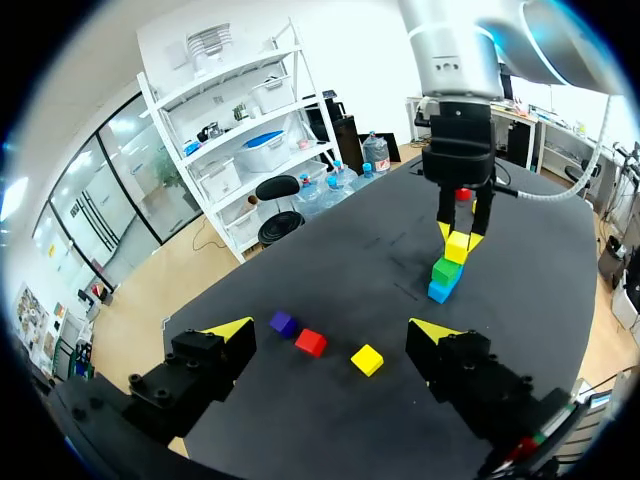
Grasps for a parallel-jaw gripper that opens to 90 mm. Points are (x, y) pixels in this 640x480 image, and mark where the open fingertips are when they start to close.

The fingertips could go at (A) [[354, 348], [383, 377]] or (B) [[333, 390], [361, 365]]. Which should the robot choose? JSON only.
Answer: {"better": "A", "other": "finger_hits_object"}

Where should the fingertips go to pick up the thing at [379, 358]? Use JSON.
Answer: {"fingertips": [[354, 375], [381, 349]]}

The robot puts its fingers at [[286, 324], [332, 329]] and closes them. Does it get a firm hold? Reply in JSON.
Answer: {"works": false, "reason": "slips"}

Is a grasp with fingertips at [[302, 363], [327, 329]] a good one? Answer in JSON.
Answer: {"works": true}

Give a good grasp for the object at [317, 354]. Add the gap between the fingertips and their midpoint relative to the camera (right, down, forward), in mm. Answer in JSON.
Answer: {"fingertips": [[303, 358], [323, 332]], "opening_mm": 52, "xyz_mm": [-25, 152, 291]}

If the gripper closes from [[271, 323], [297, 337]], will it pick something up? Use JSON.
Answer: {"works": true}

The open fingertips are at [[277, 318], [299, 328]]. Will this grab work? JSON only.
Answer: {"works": true}

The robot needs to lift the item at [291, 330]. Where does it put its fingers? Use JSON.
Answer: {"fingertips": [[272, 344], [299, 309]]}

